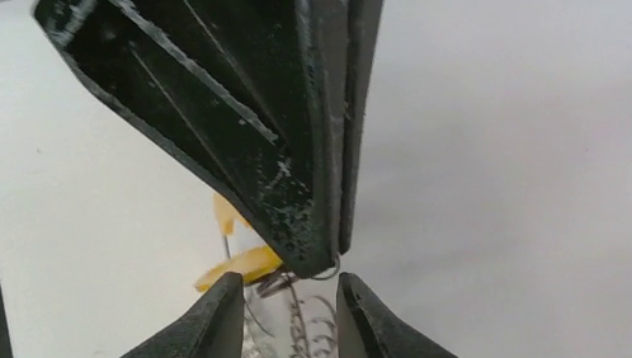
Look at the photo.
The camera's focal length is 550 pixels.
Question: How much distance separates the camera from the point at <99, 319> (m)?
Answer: 0.280 m

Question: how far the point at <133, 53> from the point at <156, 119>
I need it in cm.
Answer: 1.6 cm

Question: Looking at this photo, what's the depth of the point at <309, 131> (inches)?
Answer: 4.5 in

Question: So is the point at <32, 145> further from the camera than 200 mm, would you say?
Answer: yes

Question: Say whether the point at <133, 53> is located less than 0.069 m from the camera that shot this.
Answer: no

